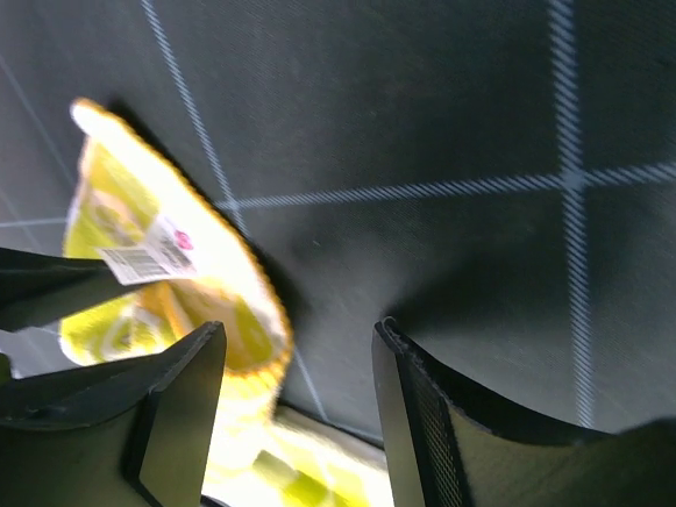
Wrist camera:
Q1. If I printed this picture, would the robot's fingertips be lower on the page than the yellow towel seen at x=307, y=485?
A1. no

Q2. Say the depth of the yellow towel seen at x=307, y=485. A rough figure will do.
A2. 10 inches

